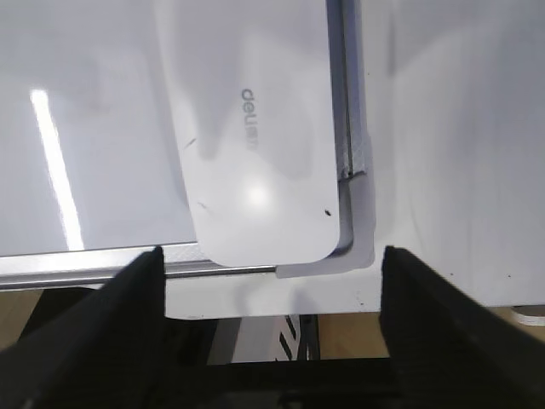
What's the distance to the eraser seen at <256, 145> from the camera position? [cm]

Roughly 16.4 centimetres

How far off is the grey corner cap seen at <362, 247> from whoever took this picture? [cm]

Roughly 20.1 centimetres

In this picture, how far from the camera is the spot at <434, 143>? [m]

Roughly 0.202 metres

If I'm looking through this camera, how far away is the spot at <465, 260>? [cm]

Roughly 22.0 centimetres

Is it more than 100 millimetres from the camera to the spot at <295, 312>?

Yes

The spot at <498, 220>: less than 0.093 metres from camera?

No

